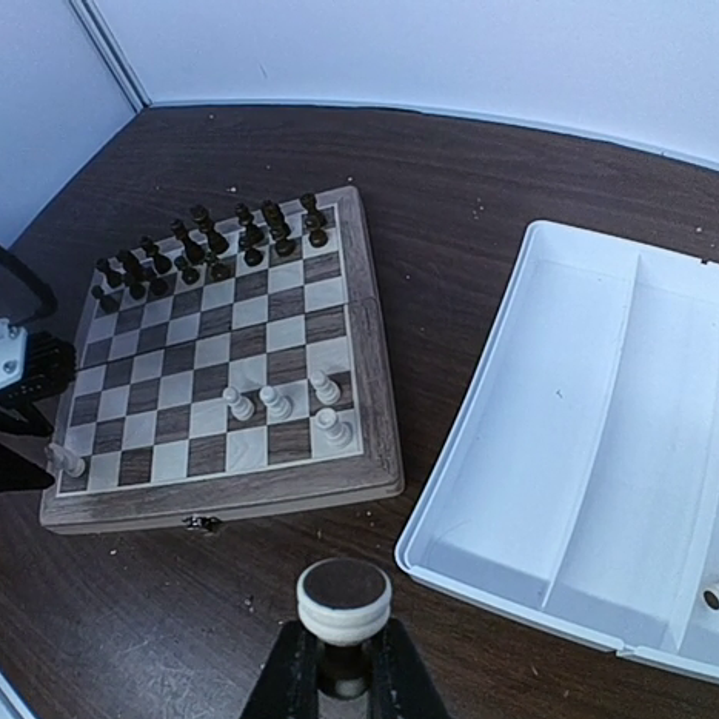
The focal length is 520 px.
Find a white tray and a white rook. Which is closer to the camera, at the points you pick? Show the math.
White tray: pixel (595, 493), depth ≈ 28.7 cm
White rook: pixel (337, 431), depth ≈ 33.5 cm
Depths: 28.7 < 33.5
Answer: white tray
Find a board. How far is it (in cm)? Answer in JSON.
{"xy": [170, 461], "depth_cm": 35.9}
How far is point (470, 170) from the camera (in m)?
0.474
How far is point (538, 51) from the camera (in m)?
0.434
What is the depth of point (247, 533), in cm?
34.1
